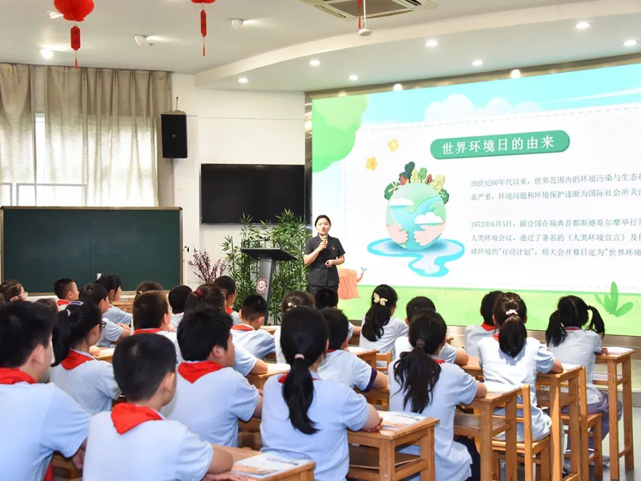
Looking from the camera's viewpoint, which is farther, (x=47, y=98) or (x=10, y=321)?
(x=47, y=98)

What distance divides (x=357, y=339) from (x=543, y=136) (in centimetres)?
352

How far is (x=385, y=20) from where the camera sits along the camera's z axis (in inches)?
265

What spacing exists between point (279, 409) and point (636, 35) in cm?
564

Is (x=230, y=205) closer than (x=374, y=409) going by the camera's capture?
No

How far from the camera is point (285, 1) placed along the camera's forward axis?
6.32 meters

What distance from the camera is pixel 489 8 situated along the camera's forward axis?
643cm

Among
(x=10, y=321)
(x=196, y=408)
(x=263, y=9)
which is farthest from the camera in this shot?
(x=263, y=9)

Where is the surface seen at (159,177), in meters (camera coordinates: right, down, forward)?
(-1.89, -0.75, 8.85)

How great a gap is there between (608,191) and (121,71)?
5.50 meters

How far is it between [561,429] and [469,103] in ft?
16.5

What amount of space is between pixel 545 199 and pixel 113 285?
434 cm

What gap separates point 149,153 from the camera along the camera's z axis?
882 cm

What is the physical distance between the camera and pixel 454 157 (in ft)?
26.4

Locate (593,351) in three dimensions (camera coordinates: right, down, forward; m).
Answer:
(1.46, 0.59, 4.02)

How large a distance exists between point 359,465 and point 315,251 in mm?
3897

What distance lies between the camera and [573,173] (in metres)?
7.37

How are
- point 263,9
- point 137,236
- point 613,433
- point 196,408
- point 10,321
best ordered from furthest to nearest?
point 137,236, point 263,9, point 613,433, point 196,408, point 10,321

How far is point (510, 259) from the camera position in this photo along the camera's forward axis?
25.4ft

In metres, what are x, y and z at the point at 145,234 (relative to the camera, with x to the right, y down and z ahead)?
(-1.95, -0.07, 8.38)

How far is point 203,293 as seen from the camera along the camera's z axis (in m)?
4.17

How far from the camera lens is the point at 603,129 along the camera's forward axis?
7.20 m

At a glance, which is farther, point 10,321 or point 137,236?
point 137,236
